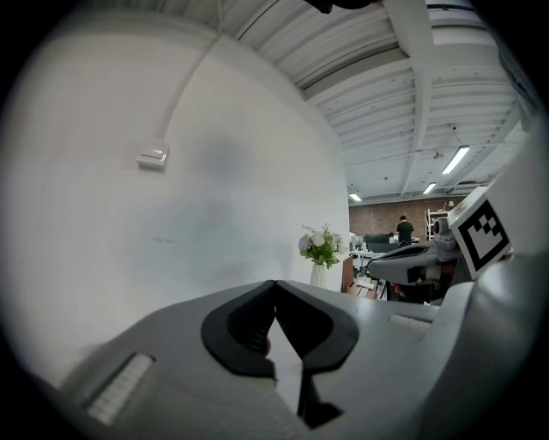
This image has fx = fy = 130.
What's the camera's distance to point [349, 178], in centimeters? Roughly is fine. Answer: 358cm
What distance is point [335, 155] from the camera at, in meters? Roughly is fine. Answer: 1.52m
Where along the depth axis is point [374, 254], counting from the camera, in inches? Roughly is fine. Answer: 108in
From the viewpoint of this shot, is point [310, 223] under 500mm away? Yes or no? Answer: no
